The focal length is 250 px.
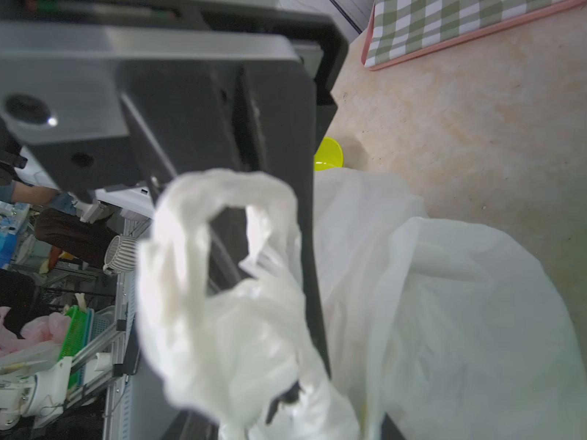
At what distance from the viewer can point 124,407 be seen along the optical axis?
1.791 feet

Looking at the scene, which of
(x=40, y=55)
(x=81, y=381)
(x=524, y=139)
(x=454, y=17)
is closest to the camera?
(x=40, y=55)

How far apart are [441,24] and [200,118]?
20.21 inches

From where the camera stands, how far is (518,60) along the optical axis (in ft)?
1.13

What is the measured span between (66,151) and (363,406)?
0.350 feet

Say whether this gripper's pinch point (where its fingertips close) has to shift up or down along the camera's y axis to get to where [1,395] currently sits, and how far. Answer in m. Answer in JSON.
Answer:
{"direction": "down", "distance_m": 0.377}

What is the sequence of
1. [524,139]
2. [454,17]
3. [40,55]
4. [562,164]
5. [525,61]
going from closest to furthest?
[40,55] < [562,164] < [524,139] < [525,61] < [454,17]

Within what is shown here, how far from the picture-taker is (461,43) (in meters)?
0.40

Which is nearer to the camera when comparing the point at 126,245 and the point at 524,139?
the point at 524,139

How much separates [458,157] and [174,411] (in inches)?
24.71

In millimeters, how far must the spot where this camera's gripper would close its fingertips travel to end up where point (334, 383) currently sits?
24

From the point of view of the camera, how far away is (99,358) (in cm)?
64.1

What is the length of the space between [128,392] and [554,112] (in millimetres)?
894

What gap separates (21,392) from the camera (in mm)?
618

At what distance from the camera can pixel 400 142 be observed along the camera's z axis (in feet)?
1.29

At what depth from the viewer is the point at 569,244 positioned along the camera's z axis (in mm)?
254

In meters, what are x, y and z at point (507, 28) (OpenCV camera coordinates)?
(0.291, -0.244, 0.367)

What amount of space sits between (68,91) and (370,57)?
518 millimetres

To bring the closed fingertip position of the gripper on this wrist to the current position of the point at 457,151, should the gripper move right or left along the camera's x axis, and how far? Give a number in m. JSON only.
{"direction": "right", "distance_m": 0.221}

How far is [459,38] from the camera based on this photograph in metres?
0.39

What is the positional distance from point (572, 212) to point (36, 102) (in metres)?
0.39

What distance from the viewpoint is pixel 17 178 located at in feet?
0.93

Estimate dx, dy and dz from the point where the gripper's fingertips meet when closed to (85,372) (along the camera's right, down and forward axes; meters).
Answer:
(-0.614, 0.364, 0.585)

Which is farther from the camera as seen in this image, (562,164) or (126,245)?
(126,245)

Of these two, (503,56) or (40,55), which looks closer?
(40,55)

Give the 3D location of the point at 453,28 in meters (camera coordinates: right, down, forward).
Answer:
(0.240, -0.268, 0.400)

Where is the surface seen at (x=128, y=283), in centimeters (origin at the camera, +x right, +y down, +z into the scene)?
(-51.2, 18.3, 72.9)
